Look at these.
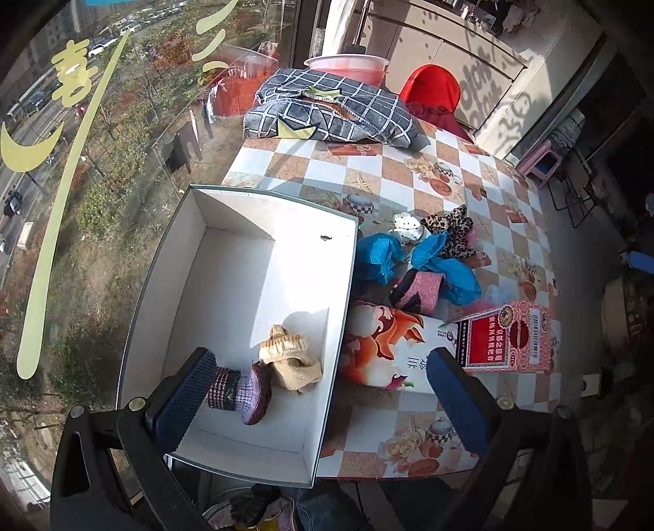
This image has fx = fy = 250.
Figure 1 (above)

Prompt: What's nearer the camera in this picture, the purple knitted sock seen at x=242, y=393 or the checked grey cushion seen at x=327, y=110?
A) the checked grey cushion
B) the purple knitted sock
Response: B) the purple knitted sock

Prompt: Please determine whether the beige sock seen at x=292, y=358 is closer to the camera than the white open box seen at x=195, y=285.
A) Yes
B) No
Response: A) Yes

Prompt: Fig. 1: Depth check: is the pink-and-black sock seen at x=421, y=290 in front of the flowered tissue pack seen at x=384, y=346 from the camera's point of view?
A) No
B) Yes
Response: A) No

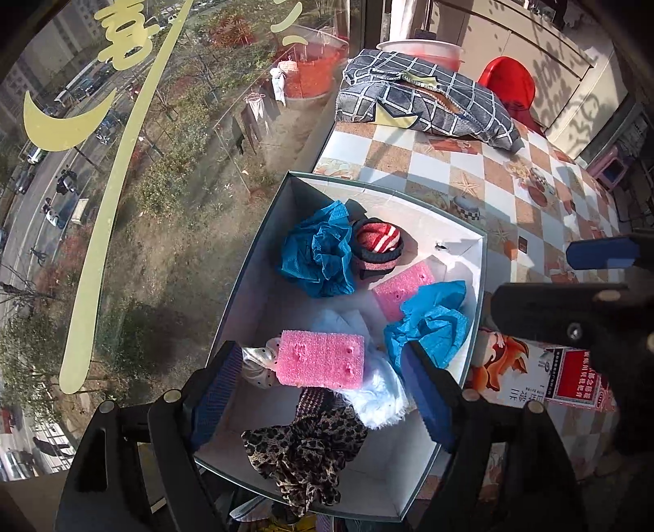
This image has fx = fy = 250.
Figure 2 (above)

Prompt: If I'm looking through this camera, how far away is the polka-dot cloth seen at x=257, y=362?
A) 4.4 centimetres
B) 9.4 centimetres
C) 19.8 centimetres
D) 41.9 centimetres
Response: C) 19.8 centimetres

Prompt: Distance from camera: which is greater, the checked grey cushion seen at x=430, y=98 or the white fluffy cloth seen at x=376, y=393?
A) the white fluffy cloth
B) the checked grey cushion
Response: B) the checked grey cushion

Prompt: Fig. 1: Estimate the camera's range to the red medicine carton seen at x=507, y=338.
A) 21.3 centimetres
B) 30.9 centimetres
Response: A) 21.3 centimetres

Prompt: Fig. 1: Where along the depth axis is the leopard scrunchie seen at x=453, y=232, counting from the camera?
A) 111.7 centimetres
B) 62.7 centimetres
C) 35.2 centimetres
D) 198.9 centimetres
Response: C) 35.2 centimetres

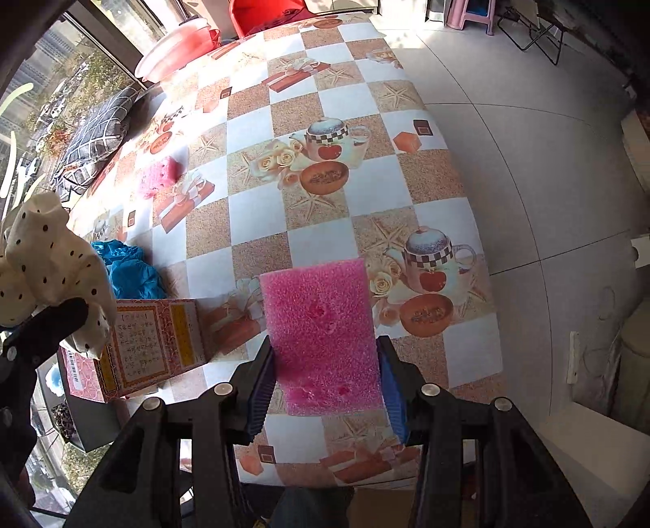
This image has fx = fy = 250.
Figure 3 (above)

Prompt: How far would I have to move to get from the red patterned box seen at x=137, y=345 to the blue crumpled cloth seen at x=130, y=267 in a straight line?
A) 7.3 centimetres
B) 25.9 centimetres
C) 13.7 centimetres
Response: C) 13.7 centimetres

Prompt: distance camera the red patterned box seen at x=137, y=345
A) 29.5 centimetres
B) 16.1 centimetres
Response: B) 16.1 centimetres

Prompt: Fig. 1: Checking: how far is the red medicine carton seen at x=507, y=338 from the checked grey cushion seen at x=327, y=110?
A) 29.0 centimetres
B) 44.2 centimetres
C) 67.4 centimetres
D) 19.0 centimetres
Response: B) 44.2 centimetres

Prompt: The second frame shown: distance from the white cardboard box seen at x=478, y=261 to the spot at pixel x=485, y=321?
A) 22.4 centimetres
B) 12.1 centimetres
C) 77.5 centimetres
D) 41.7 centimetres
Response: B) 12.1 centimetres

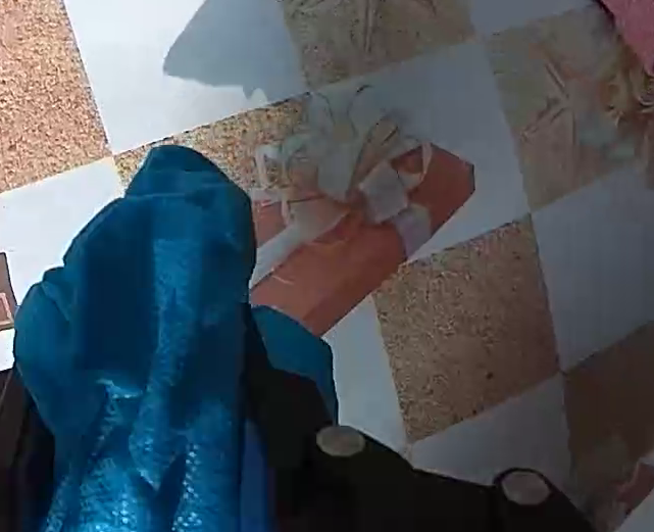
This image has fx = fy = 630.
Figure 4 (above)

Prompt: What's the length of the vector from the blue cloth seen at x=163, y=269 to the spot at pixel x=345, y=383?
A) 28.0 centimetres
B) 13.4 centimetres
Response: B) 13.4 centimetres

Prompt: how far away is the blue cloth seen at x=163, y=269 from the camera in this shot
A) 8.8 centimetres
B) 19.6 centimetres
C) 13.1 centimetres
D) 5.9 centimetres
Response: A) 8.8 centimetres

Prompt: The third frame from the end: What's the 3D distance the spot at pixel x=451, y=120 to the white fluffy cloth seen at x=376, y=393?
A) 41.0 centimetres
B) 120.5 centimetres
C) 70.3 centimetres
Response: A) 41.0 centimetres

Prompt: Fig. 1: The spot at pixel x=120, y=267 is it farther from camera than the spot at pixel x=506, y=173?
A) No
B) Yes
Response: B) Yes

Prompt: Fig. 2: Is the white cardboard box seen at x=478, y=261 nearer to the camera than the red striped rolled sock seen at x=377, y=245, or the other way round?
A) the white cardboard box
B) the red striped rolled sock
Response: A) the white cardboard box

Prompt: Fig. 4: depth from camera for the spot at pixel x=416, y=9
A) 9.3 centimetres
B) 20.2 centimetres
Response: B) 20.2 centimetres

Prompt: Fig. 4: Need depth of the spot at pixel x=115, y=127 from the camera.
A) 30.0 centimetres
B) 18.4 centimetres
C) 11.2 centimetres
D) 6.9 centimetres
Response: B) 18.4 centimetres

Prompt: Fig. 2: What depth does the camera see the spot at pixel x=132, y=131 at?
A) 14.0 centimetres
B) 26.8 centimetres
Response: A) 14.0 centimetres

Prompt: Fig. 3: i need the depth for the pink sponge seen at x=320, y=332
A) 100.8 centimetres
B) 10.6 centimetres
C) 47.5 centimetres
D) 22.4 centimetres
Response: B) 10.6 centimetres

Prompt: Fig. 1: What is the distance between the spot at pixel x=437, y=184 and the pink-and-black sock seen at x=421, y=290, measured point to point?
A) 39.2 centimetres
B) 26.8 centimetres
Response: B) 26.8 centimetres

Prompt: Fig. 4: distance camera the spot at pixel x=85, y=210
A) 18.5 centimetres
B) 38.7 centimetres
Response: A) 18.5 centimetres

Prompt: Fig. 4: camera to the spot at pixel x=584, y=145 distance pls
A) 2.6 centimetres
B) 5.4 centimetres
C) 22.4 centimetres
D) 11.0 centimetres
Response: C) 22.4 centimetres

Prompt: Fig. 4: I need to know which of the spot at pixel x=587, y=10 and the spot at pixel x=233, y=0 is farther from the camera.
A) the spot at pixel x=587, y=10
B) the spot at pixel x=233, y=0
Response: A) the spot at pixel x=587, y=10

